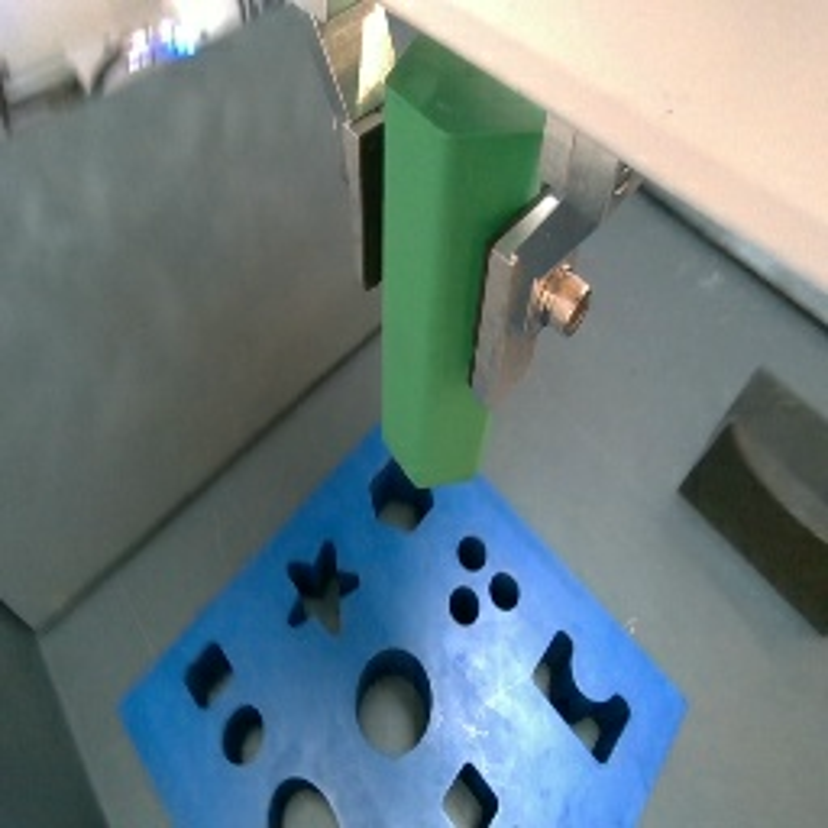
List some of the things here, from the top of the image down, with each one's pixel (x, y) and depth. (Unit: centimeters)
1. dark brown block: [761, 480]; 34.2 cm
2. blue shape sorting board: [541, 713]; 28.2 cm

